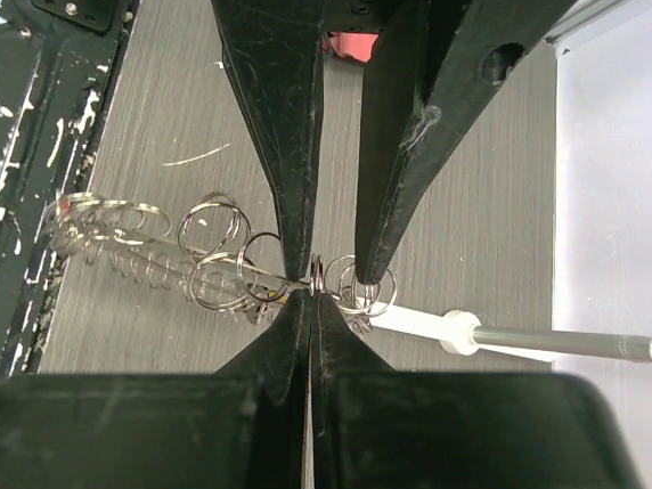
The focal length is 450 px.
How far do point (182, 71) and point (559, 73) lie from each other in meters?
0.721

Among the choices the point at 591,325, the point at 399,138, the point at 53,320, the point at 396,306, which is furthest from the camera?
the point at 591,325

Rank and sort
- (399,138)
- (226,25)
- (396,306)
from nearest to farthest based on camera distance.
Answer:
(226,25) → (399,138) → (396,306)

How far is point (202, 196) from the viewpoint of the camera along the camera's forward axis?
1.570ft

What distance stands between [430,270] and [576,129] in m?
0.433

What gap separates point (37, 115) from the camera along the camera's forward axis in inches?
16.18

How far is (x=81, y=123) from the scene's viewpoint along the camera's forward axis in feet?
1.411

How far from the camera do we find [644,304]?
0.644m

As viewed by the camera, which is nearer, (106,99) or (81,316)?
(81,316)

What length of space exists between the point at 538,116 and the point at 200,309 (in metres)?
0.681

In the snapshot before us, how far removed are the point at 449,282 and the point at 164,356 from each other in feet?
1.287

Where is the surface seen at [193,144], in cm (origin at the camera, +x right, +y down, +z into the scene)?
(-14.4, -10.9, 48.2)

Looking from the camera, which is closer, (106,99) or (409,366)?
(106,99)

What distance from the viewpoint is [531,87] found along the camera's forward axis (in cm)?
80.6

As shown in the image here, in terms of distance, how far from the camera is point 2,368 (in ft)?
1.216

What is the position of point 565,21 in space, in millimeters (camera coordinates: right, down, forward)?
(455, -423, 850)

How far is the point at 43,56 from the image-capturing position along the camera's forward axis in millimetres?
420

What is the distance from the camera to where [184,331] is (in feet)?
1.472

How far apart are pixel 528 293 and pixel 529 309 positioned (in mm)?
25

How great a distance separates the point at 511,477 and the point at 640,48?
93.6cm

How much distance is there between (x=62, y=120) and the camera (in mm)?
421

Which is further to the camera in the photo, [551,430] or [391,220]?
[391,220]

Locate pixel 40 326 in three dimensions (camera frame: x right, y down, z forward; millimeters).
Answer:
(-253, 73, 389)
